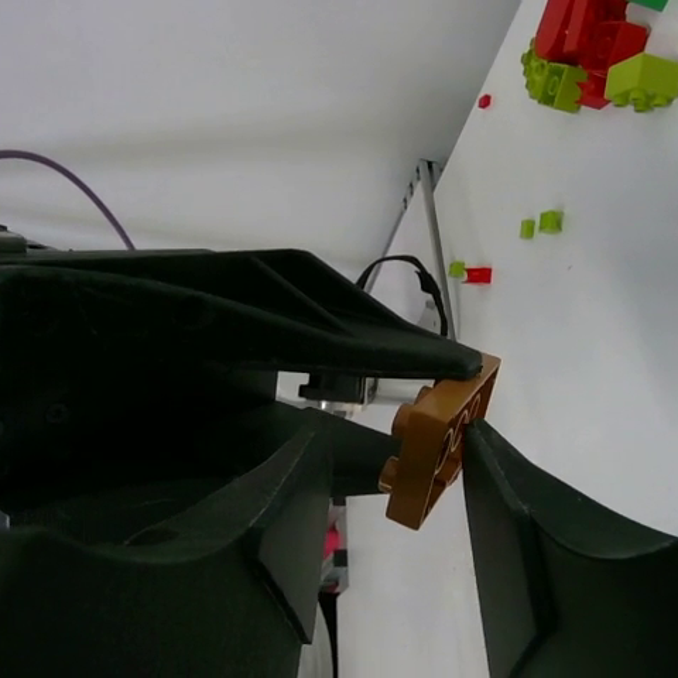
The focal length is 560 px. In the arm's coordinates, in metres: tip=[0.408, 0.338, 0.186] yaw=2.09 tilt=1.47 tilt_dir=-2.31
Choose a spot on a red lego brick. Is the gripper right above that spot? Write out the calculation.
Red lego brick: at (617, 41)
Where the gripper would land: right of the image
Offset right in the image ≈ -0.061 m
Offset up in the image ≈ 0.285 m
Image right, in the arm's axes = (cos(yaw), sin(yaw)) = (cos(2.09), sin(2.09)) = (-0.496, 0.868)
Image up, in the arm's axes = (-sin(yaw), cos(yaw)) = (-0.868, -0.496)
Move = offset right × image right + offset up × image up = -0.061 × (-0.496, 0.868) + 0.285 × (-0.868, -0.496) = (-0.217, -0.194) m
Goal = tip + move = (0.408, 0.338) + (-0.217, -0.194) = (0.191, 0.144) m
Distance to move = √((-0.217)² + (-0.194)²) = 0.291 m
Lined up (within 0.02 m)? 0.291 ≥ 0.02, so no
